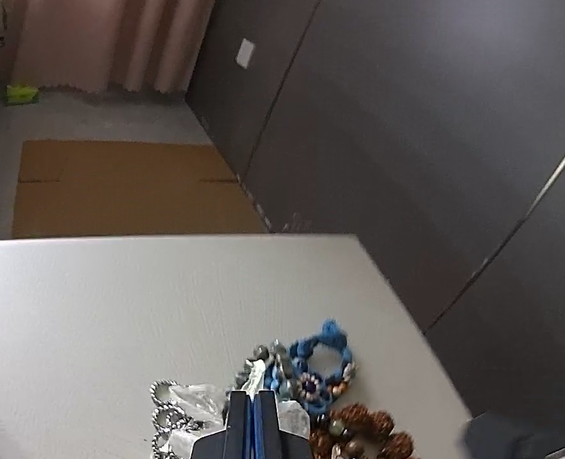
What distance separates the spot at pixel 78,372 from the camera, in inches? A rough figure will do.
7 inches

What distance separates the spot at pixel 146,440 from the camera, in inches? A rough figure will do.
6 inches

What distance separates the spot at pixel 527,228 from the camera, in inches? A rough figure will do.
20 inches

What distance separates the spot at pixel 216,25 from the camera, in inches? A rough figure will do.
54 inches

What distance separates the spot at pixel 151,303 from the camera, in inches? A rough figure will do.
9 inches

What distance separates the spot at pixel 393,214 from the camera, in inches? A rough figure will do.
29 inches

